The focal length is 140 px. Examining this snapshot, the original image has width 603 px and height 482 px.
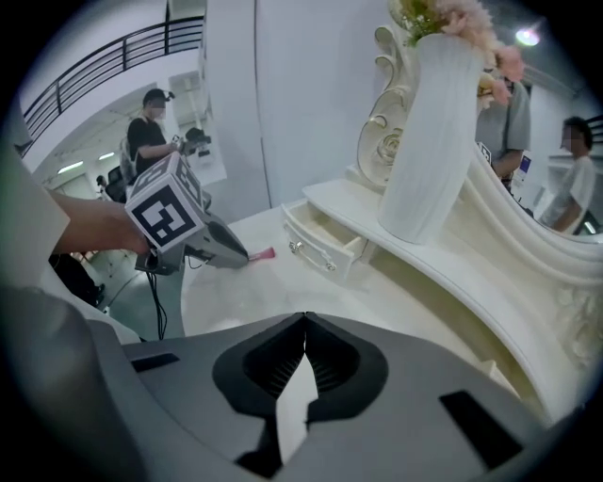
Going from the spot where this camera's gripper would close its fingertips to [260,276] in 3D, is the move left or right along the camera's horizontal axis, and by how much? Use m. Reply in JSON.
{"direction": "left", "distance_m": 0.071}

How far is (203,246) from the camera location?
158 mm

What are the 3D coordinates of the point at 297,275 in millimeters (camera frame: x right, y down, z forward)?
(-14, 56, 239)

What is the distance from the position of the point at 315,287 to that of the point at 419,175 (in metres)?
0.21

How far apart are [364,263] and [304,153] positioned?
43.1cm

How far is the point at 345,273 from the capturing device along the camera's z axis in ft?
0.63

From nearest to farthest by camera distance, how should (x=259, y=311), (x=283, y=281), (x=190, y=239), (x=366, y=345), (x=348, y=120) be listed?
(x=366, y=345)
(x=190, y=239)
(x=259, y=311)
(x=283, y=281)
(x=348, y=120)

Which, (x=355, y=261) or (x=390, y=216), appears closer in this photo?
(x=390, y=216)

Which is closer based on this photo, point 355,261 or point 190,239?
point 190,239

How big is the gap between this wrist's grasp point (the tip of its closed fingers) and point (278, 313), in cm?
10.1

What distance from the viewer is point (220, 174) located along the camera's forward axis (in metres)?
0.78

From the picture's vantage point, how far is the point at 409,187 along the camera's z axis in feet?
0.45

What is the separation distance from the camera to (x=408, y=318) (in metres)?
0.17

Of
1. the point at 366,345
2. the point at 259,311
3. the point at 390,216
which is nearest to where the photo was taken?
the point at 366,345

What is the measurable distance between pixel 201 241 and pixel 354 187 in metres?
0.30

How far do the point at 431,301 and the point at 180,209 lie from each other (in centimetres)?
36.7

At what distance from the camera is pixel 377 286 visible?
21.5cm

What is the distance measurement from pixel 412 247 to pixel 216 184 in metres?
0.92

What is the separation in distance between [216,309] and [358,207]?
0.29 meters

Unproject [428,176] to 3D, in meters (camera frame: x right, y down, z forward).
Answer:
(0.128, -0.069, 0.113)

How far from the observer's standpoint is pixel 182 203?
0.11 meters

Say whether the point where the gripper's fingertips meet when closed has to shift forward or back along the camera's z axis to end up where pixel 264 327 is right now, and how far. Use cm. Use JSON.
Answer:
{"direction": "back", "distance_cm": 2.6}

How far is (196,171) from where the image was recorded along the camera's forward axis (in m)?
0.95

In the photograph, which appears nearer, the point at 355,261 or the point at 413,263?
the point at 413,263

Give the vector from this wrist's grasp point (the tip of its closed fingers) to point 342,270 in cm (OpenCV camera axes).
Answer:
(5.8, -1.4, 8.5)

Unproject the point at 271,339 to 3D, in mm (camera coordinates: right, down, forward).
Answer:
(-18, 53, 68)

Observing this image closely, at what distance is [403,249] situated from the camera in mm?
156
